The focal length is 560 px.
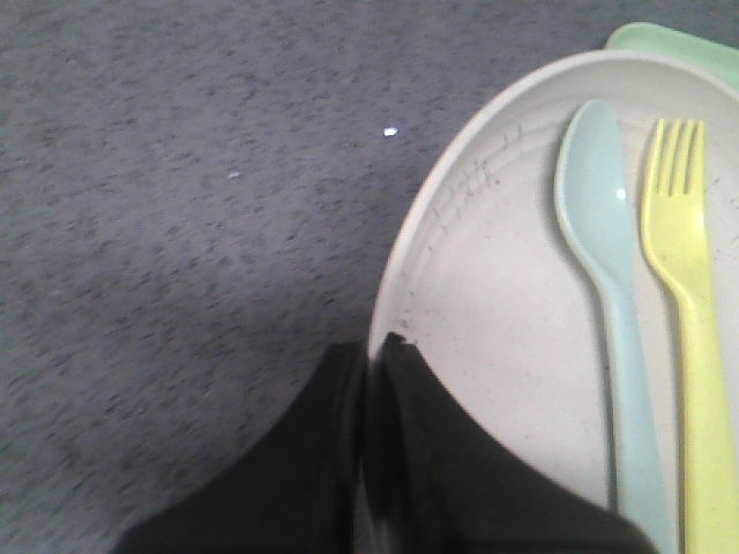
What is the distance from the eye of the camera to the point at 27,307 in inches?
9.11

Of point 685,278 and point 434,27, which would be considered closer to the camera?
point 685,278

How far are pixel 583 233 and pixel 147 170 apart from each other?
193 millimetres

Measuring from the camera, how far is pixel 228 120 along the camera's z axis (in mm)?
285

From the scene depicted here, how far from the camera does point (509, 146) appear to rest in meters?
0.18

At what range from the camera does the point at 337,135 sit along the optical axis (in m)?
0.30

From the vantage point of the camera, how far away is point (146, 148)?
269 mm

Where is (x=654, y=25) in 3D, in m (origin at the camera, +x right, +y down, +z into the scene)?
(0.186, -0.148, 0.374)

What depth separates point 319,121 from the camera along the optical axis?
0.977ft

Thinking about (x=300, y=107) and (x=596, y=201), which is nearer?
(x=596, y=201)

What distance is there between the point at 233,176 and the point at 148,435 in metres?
0.12

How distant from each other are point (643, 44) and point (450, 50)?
13.4 centimetres

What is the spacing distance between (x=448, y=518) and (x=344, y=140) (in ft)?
0.83

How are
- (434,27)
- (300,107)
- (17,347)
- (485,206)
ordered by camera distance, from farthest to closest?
(434,27) > (300,107) > (17,347) > (485,206)

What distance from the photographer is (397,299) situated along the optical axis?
140 mm

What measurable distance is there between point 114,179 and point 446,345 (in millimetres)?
178

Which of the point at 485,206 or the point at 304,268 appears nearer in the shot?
the point at 485,206

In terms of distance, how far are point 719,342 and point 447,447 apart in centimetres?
17.5

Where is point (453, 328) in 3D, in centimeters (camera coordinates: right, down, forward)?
(2.5, 2.3, 16.8)

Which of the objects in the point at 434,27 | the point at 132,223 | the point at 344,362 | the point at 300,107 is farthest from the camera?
the point at 434,27

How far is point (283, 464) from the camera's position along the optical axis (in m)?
0.07

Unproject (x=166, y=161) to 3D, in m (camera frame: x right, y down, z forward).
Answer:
(-0.096, -0.043, 0.269)

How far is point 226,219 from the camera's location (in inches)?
10.46
